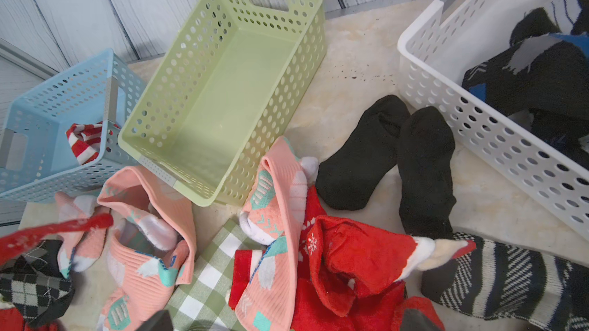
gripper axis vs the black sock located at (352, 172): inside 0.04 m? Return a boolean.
false
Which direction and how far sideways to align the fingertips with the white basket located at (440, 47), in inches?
Probably 7.4 in right.
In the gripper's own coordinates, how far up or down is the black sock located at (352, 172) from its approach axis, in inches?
Go 1.5 in down.
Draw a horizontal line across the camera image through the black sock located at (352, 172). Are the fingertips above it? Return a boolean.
False.
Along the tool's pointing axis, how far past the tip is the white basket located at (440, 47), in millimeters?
Roughly 271 mm.
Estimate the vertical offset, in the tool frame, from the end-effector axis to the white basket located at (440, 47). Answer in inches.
The gripper should go 3.8 in up.
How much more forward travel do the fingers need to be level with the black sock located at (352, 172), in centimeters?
Still 20.9 cm.
